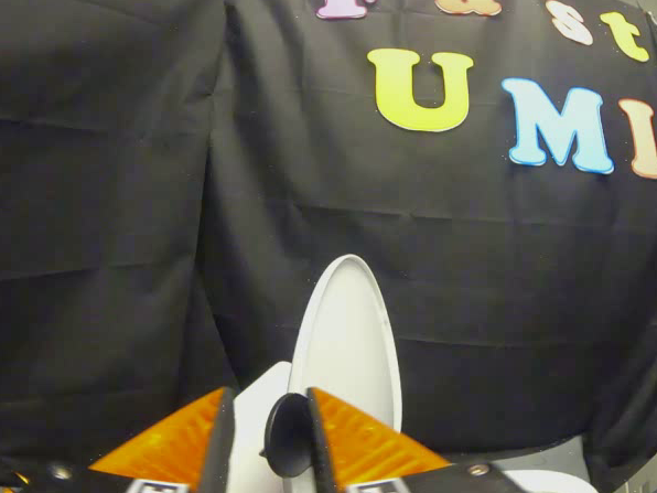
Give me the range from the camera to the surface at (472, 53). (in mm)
About 936 millimetres.
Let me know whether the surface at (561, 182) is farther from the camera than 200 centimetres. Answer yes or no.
No.
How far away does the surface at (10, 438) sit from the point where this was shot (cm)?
About 43.3 centimetres.
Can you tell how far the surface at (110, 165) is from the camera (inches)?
About 27.7 inches.
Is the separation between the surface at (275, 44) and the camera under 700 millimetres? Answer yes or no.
No.
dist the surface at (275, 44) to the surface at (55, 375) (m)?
About 1.256 metres.
